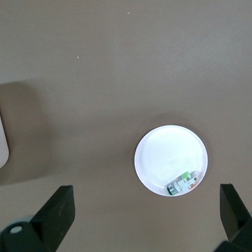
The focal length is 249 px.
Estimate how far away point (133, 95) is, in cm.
62.5
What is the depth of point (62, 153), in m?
0.64
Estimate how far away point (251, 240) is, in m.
0.09
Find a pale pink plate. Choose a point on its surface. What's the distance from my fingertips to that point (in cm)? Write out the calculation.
Where the fingertips would meet: pixel (147, 189), depth: about 16.4 cm
Pale pink plate: pixel (162, 159), depth: about 63.2 cm
Forward = object depth - fingertip depth = 63.2 - 16.4 = 46.8 cm
Right of the fingertips: about 0.8 cm
Down from the fingertips: about 9.3 cm
Straight-line distance = sqrt(forward^2 + right^2 + down^2) = sqrt(46.8^2 + 0.8^2 + 9.3^2) = 47.7 cm
